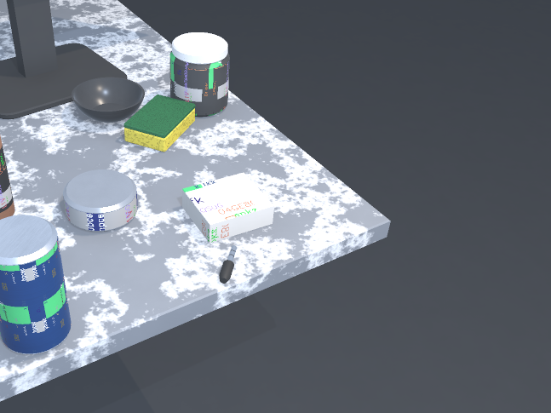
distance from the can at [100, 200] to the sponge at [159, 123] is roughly 19.6cm
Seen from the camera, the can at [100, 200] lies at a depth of 75.8cm.
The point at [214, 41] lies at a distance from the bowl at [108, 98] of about 18.2cm.
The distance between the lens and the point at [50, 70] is 105.0cm.
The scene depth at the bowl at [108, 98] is 99.9cm.
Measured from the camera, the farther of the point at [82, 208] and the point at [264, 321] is the point at [264, 321].
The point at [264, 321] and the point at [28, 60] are 80.5cm apart.
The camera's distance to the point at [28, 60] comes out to 101.5cm.
